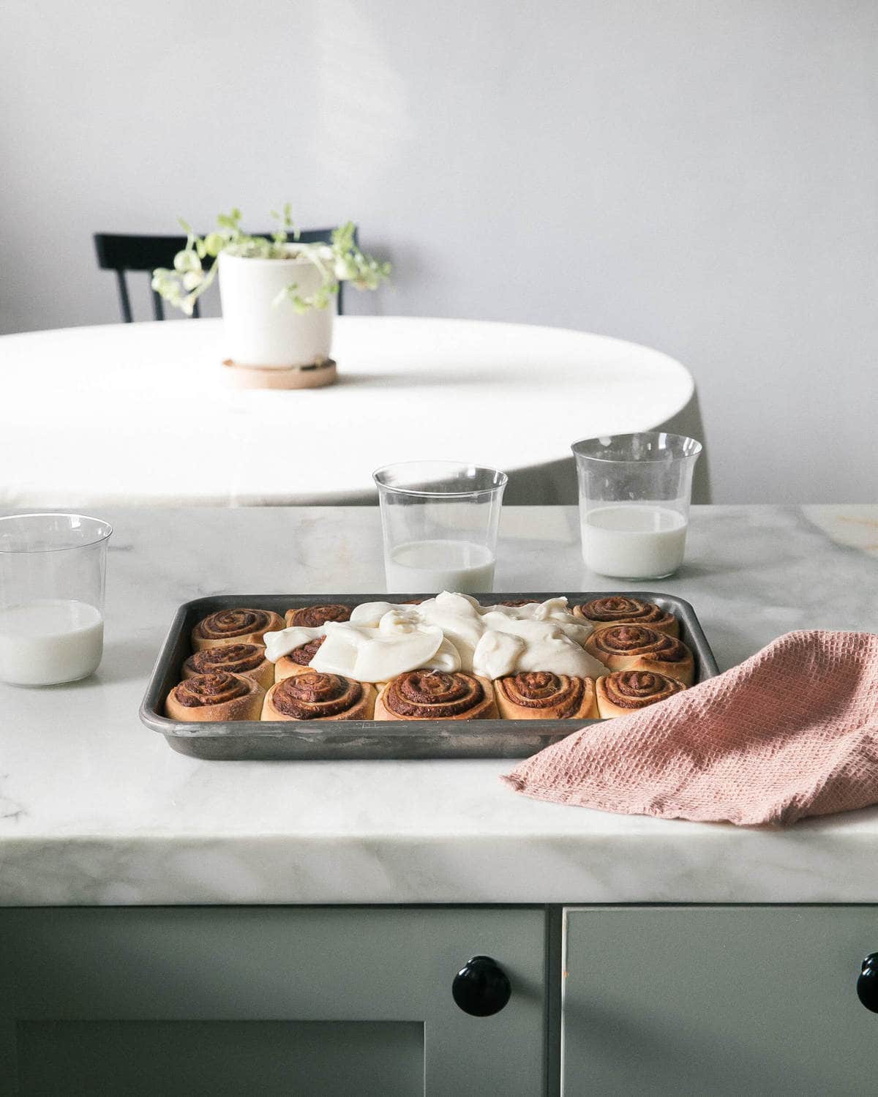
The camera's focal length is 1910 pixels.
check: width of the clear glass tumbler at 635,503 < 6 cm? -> no
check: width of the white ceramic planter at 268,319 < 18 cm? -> yes
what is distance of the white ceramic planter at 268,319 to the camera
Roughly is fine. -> approximately 211 cm
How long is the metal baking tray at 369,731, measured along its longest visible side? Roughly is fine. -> approximately 33 cm
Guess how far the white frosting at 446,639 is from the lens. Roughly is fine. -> approximately 116 cm
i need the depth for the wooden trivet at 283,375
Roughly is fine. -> approximately 212 cm
